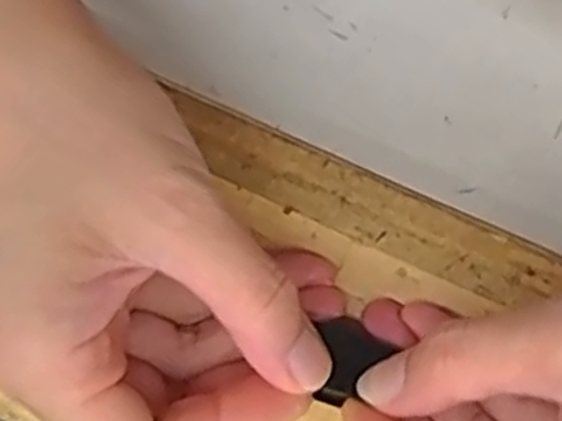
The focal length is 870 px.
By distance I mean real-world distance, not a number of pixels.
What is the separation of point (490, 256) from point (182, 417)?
0.100 m

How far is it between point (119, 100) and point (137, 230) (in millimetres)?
32

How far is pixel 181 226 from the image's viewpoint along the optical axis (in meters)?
0.213

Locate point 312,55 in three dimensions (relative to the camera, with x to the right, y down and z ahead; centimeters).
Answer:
(1.2, -5.2, 29.1)

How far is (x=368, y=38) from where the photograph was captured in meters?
0.287

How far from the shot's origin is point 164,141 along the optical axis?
21.8cm

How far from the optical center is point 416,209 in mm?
263

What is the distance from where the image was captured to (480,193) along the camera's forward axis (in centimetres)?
27.5

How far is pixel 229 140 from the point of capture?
27.8 centimetres

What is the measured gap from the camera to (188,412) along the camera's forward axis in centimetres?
22.9

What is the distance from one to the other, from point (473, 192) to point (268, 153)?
6.6 cm

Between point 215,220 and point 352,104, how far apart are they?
89 millimetres

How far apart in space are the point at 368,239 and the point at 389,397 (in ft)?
0.184

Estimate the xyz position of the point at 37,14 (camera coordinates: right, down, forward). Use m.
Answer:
(-0.057, -0.048, 0.219)

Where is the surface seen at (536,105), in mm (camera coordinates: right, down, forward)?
(83, -34, 273)

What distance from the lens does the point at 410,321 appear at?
0.817 feet

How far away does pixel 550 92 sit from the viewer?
0.272 m
